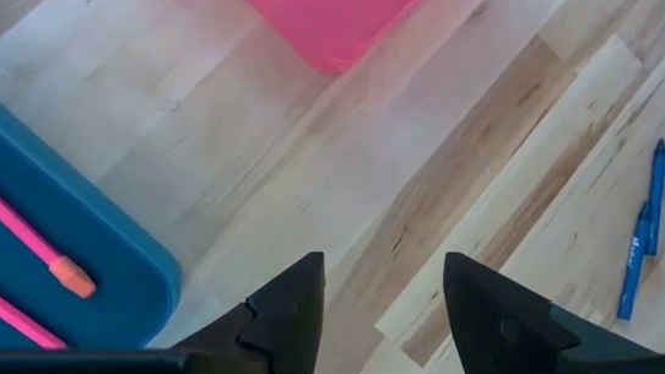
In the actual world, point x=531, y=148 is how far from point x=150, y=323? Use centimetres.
approx. 27cm

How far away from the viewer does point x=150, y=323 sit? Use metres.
approx. 0.23m

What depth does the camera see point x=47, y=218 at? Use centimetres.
approx. 22cm

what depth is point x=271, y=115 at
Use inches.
approx. 10in

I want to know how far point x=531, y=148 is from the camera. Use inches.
approx. 11in

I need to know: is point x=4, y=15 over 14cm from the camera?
yes

